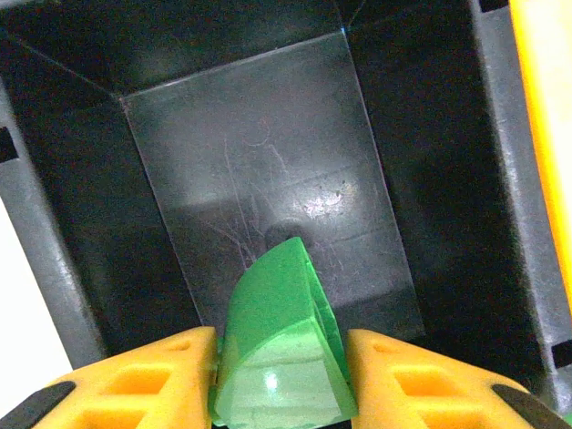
Operator: Which sits closer to the camera, the spot at <435, 378> or the spot at <224, 250>, in this frame?
Robot: the spot at <435, 378>
Operator: Compute the norm of the vector from the spot at <163, 243> to the spot at <170, 79>.
Robot: 6.8 cm
Operator: How far does the spot at <165, 267> sit from the spot at <224, 250>?
Robot: 2.6 cm
Operator: Which one's nearer, the spot at <434, 120> or the spot at <170, 79>?
Robot: the spot at <434, 120>
Operator: How far is the spot at <400, 349> from me, looking through this camera?
Robot: 7.8 cm
Operator: Along the viewing direction, how far away is the spot at <163, 243>?
Robot: 14.7 cm
Operator: From the spot at <435, 378>, how far is the spot at <400, 349>?
Robot: 0.9 cm
